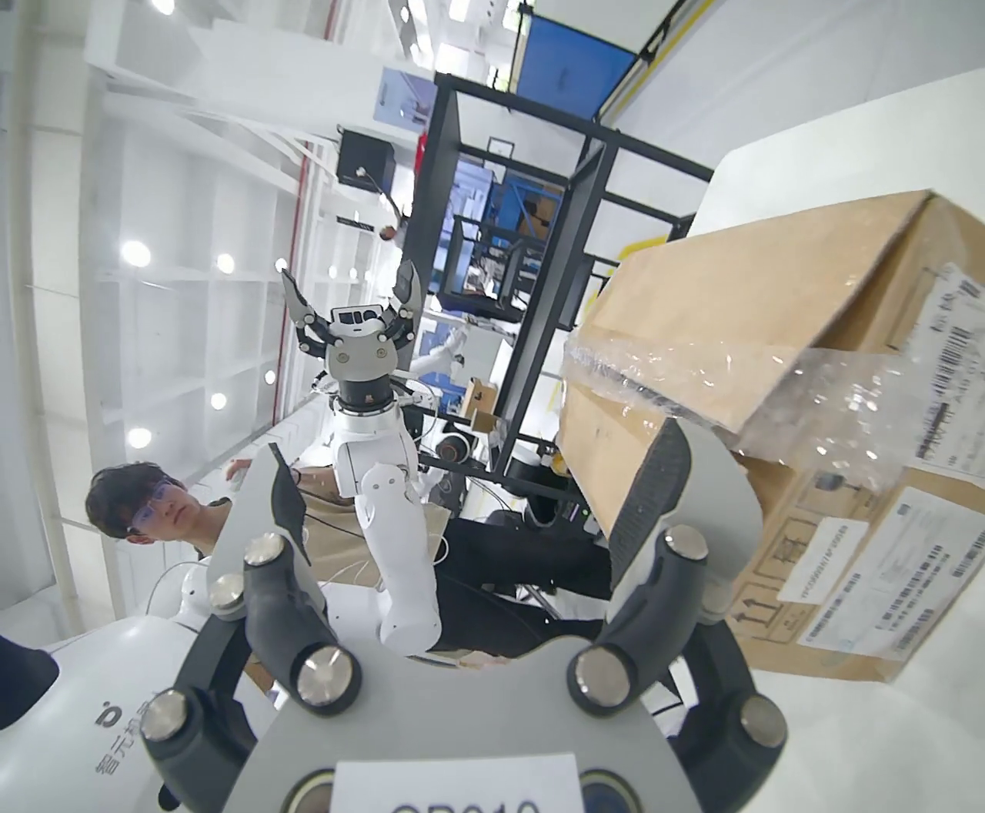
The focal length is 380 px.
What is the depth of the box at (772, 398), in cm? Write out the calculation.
Real span ≈ 25.3 cm
Edges: (772, 219), (772, 670)
Span in pixels = 670 - 219 = 451 px
Depth = focal length × real span / span in pixels = 380 × 25.3 / 451 = 21.3 cm
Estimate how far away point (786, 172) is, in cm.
41.5
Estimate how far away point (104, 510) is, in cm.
96.0
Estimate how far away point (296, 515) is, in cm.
9.5
